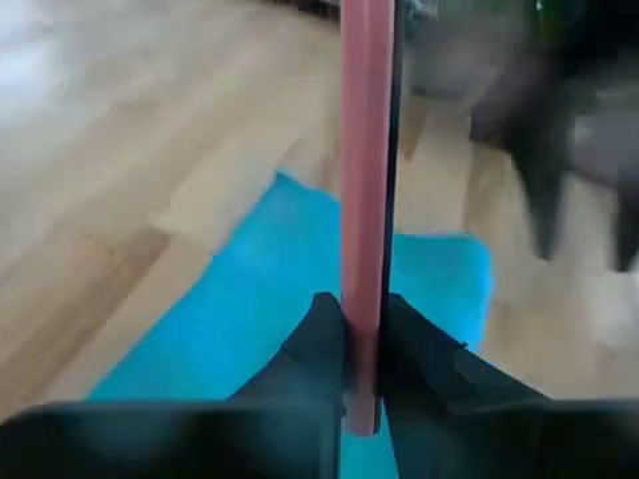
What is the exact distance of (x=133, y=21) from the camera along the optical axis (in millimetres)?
411

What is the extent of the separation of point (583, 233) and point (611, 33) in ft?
0.591

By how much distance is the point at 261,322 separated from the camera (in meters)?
0.217

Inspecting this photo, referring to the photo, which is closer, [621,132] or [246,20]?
[621,132]

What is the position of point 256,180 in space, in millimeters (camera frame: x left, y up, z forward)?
(42, 39, 289)

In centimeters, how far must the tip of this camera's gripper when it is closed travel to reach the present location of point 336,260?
14.3

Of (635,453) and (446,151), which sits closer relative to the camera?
(635,453)

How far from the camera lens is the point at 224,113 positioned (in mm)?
333

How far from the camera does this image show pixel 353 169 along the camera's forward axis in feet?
0.249

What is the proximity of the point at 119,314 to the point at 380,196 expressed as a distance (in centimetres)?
17.3

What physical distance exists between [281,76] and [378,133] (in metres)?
0.341

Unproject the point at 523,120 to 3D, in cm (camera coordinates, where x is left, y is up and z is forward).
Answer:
(-9.3, 5.4, 19.6)

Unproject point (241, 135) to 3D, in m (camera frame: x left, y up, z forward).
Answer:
(0.057, 0.077, 0.319)

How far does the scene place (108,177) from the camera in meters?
0.266

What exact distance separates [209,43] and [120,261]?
0.869 feet

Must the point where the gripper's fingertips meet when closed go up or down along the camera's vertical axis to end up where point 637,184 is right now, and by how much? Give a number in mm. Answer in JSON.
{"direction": "up", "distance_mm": 45}

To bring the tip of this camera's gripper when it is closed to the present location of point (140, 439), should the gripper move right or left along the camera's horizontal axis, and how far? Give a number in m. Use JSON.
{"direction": "left", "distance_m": 0.026}

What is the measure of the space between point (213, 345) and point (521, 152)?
0.567ft

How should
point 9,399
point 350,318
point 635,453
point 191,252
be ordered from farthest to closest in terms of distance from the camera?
point 191,252, point 9,399, point 350,318, point 635,453

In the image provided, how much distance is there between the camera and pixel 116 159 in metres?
0.279

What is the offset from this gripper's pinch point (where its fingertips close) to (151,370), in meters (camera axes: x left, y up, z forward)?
(0.086, -0.038, 0.081)

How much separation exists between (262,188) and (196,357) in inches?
4.94

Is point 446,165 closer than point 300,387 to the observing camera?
No

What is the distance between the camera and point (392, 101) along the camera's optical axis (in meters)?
0.072

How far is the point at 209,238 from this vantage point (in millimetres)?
248

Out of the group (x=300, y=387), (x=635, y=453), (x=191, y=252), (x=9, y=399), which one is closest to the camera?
(x=635, y=453)

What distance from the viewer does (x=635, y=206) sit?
0.188 m
